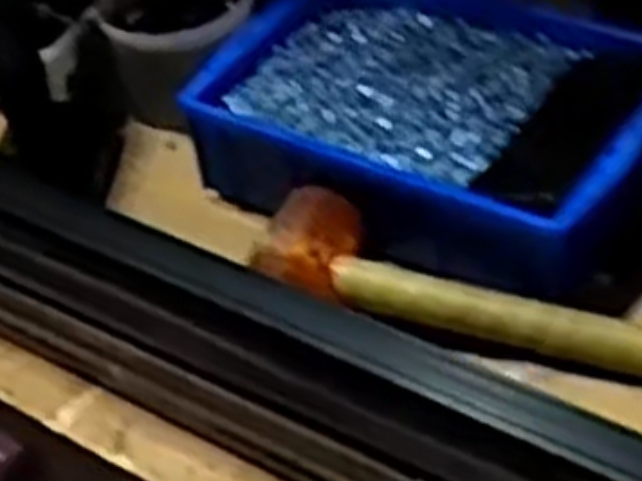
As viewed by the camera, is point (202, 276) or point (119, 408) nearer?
point (202, 276)

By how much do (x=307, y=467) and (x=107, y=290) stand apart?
0.151 metres

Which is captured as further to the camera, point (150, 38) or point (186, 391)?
point (150, 38)

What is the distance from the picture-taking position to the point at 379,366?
65.0cm

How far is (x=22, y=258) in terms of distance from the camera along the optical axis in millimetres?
804

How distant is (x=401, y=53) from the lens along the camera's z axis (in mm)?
954

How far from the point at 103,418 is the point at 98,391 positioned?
0.020 meters

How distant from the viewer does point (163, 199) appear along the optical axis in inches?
37.82

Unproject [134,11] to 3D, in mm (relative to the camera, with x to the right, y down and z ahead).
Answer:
(-143, -175, 1033)

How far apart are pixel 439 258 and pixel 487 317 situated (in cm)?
8.6

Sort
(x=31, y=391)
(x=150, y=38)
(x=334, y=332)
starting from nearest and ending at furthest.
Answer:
1. (x=334, y=332)
2. (x=31, y=391)
3. (x=150, y=38)

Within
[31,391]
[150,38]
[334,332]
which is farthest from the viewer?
[150,38]

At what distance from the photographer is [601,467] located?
0.589 metres

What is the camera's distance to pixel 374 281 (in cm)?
81.8

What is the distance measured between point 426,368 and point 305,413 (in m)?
0.091

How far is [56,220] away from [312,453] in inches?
7.57

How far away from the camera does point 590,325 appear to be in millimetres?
787

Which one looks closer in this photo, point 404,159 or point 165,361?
point 165,361

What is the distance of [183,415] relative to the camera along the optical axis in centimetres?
79.5

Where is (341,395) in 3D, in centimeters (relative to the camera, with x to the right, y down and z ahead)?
(1.1, 7.9, 68.1)

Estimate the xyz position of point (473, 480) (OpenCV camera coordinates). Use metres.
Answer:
(0.075, 0.117, 0.655)

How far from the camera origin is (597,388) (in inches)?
30.72

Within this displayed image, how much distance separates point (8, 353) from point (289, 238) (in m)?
0.195
